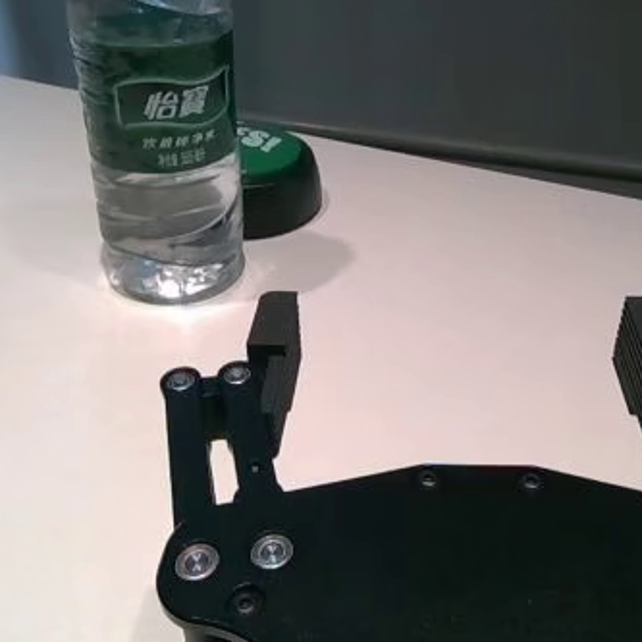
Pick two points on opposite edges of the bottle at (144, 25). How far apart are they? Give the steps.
True size ≈ 5.7 cm
Opposite edges: (69, 35), (230, 15)
Size in the image = sqrt((230 - 69)^2 + (35 - 15)^2) = 162 px
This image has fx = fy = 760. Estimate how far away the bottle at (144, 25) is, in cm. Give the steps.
Depth = focal length * true size / size in the image = 760 * 5.7 / 162 = 26.7 cm
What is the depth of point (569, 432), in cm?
28.4
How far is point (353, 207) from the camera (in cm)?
42.2
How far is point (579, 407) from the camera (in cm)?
29.7
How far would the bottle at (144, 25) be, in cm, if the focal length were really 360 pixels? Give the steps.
Depth = focal length * true size / size in the image = 360 * 5.7 / 162 = 12.7 cm
